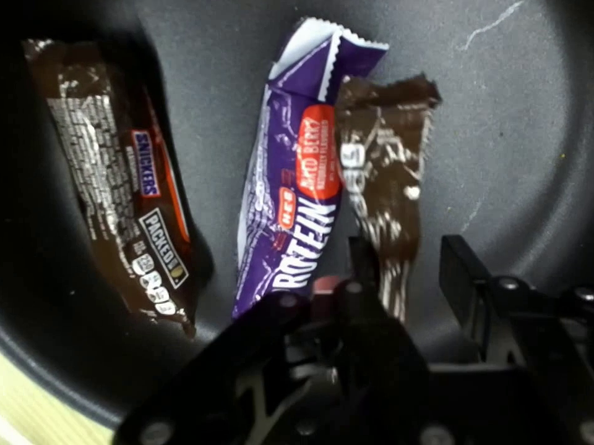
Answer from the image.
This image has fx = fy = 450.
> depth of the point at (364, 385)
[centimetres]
I'd say 9.0 centimetres.
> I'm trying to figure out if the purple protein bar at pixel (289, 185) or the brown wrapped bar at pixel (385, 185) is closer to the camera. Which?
the brown wrapped bar
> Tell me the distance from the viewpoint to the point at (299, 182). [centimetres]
17.6 centimetres.
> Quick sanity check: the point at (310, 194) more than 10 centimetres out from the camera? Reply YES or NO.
YES
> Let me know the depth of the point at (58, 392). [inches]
Estimated at 7.6 inches.
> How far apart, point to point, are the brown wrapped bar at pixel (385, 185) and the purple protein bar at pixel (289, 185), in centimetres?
I get 4.6 centimetres.
